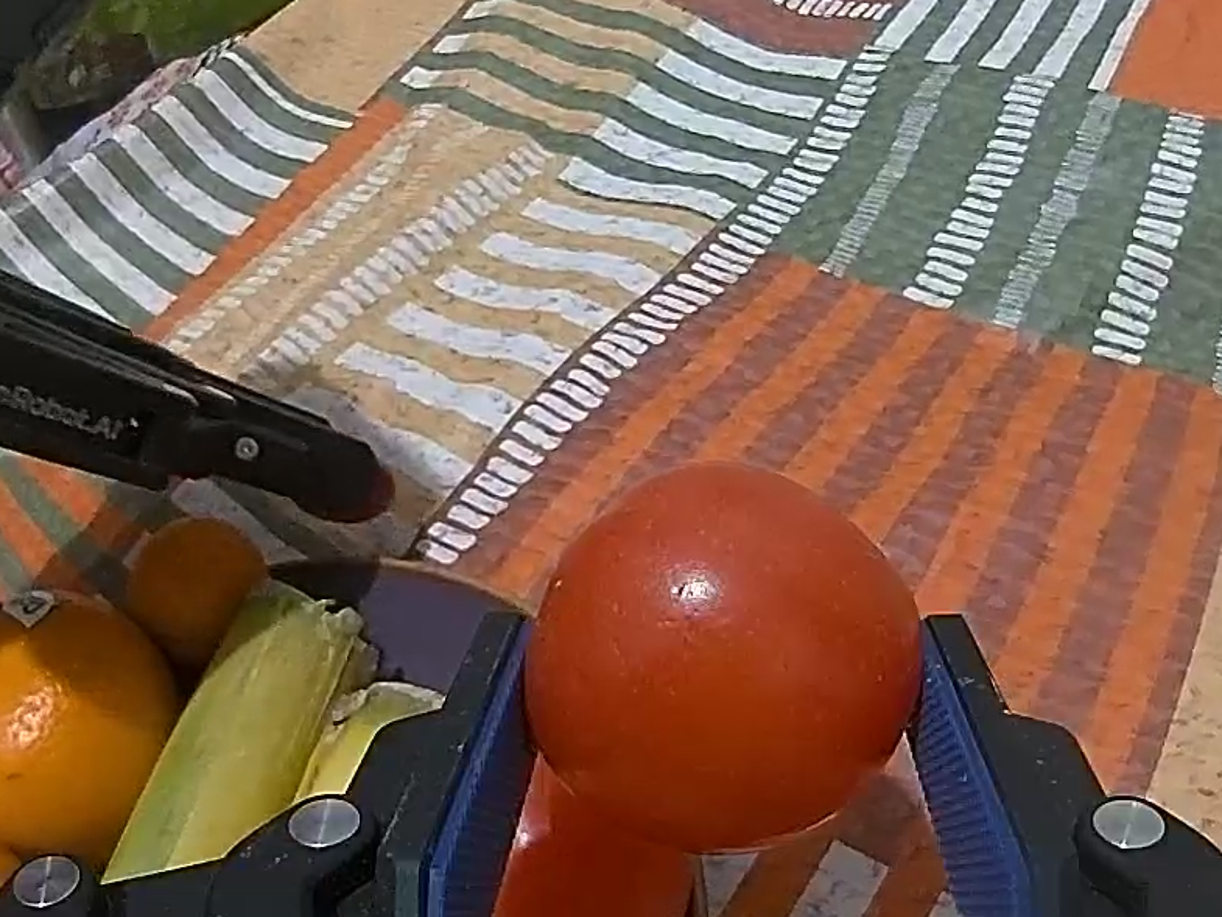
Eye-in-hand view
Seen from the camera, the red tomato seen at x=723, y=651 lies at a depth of 98 mm.
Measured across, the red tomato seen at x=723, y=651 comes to 43 mm.
